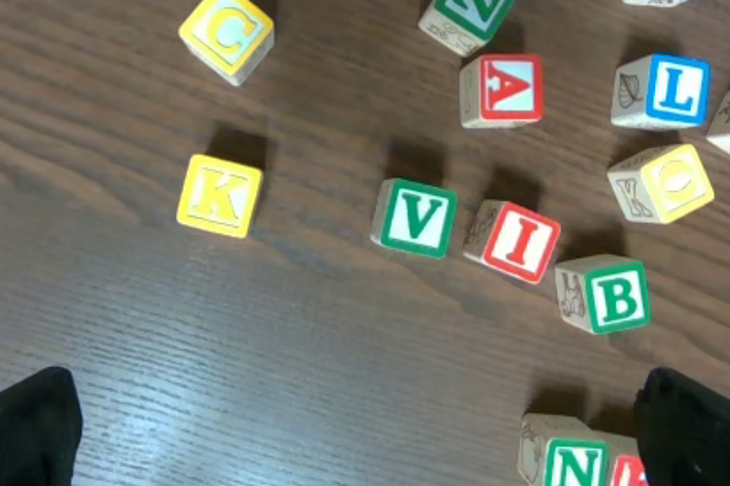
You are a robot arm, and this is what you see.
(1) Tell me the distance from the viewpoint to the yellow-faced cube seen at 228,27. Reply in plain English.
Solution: The yellow-faced cube seen at 228,27 has a depth from the camera of 24.3cm.
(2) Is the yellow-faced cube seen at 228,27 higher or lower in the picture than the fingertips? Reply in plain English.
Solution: In the picture, the yellow-faced cube seen at 228,27 appears higher than the fingertips.
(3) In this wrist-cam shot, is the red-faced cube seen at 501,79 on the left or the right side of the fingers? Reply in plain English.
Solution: Compared with the jaws, the red-faced cube seen at 501,79 is off to the right.
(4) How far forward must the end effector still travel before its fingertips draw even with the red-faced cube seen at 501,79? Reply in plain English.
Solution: Only counting the approach direction, the red-faced cube seen at 501,79 is forward of the fingertip plane by 18.4cm.
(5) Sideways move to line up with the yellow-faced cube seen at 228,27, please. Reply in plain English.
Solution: The TCP must translate sideways to align with the yellow-faced cube seen at 228,27, by 5.2cm left.
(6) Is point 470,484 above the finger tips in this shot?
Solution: No.
